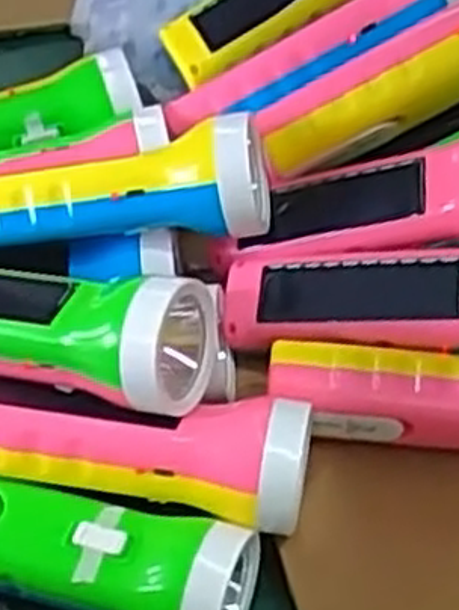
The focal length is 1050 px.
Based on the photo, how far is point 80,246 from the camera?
1.588 feet

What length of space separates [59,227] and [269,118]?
0.107 meters

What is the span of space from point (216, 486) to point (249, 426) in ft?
0.090

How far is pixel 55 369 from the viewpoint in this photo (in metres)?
0.412

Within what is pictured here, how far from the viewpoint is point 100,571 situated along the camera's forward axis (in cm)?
39.3

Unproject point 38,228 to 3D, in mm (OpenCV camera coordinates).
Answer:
(-85, -34, 477)

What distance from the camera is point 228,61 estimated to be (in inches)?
20.77

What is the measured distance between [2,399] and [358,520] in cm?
15.1

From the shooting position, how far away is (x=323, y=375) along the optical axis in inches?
17.02

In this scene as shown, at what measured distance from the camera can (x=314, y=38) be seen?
497mm

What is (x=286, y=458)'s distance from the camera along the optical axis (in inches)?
15.28

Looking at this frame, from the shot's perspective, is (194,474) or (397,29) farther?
(397,29)

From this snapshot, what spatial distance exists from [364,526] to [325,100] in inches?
7.56

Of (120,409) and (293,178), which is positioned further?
(293,178)

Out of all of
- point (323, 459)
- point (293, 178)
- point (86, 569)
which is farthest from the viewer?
point (293, 178)

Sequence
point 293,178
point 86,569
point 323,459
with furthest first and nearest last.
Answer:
point 293,178, point 323,459, point 86,569

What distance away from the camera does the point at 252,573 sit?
1.323 feet

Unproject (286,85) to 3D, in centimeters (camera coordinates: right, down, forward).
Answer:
(2.6, -10.1, 49.4)

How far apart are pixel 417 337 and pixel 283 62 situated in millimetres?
154

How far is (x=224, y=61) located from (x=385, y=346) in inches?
6.98

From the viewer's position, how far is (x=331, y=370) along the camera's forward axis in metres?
0.433

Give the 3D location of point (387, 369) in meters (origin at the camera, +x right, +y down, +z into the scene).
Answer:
(0.066, 0.027, 0.434)
